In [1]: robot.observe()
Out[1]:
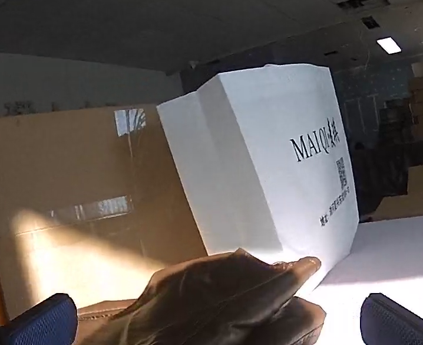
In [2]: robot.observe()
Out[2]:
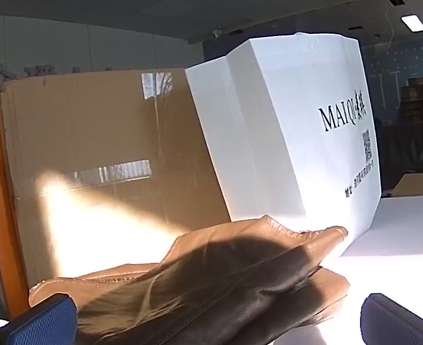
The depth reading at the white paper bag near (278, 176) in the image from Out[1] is 460 mm.
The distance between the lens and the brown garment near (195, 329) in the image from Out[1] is 269 mm.
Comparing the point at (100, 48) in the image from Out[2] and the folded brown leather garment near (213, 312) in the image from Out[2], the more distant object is the point at (100, 48) in the image from Out[2].
